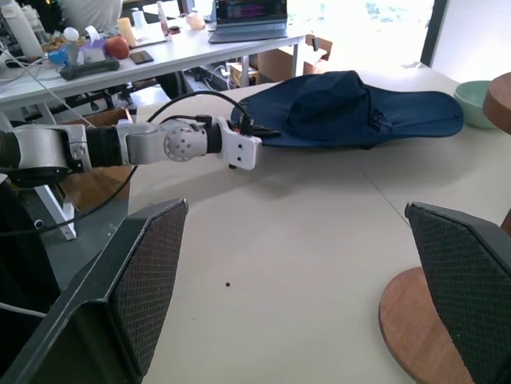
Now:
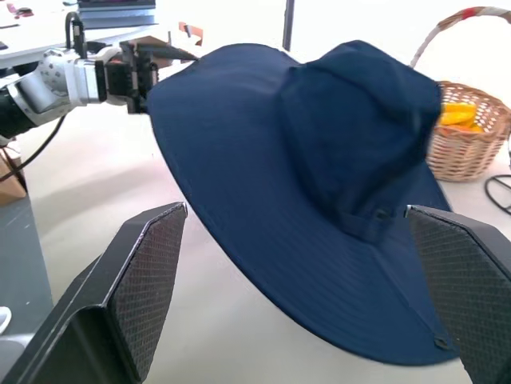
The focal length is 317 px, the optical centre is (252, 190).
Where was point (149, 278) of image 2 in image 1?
on the gripper
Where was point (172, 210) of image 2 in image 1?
on the gripper
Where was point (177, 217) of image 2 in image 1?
on the gripper
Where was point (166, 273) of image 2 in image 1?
on the gripper
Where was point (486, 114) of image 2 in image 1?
out of view
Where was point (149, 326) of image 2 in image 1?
on the gripper
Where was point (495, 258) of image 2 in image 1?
on the gripper
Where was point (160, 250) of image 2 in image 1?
on the gripper
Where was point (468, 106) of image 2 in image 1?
out of view
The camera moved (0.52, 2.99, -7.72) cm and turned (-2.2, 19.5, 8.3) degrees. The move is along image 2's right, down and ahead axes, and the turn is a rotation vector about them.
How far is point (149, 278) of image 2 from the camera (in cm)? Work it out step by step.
Match in image 1: it moves with the camera, so can't triangulate
Depth by eye ≈ 7.3 cm
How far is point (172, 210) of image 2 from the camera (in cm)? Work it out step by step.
Match in image 1: it moves with the camera, so can't triangulate
Depth by eye ≈ 9.3 cm
